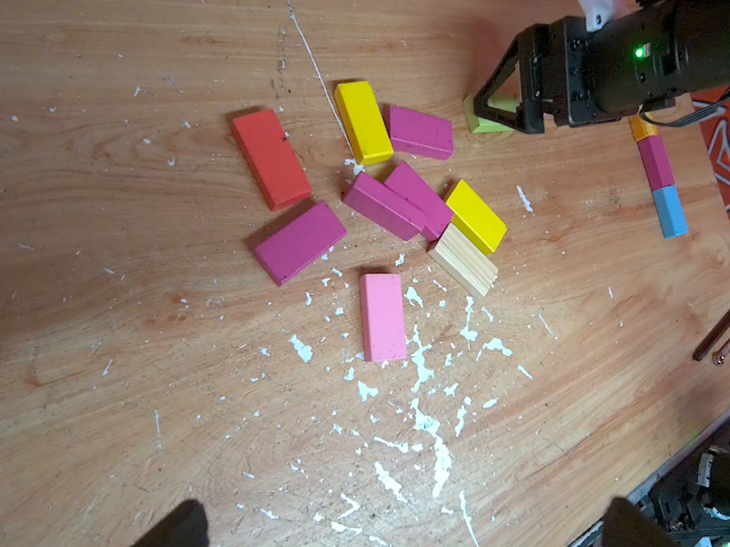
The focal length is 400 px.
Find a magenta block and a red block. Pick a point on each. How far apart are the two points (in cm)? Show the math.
Magenta block: pixel (298, 244), depth ≈ 26.8 cm
Red block: pixel (275, 163), depth ≈ 27.0 cm
Difference in the image plane ≈ 5.4 cm
Depth difference = 27.0 - 26.8 = 0.2 cm
Distance = sqrt(difference in the image plane^2 + depth difference^2) = sqrt(5.4^2 + 0.2^2) = 5.4 cm
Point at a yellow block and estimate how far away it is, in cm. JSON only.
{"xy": [357, 102], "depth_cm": 30.5}
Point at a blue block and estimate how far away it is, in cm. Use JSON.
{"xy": [670, 212], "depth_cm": 47.0}
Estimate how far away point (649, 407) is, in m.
0.421
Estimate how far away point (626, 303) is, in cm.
43.0
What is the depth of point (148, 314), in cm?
23.6
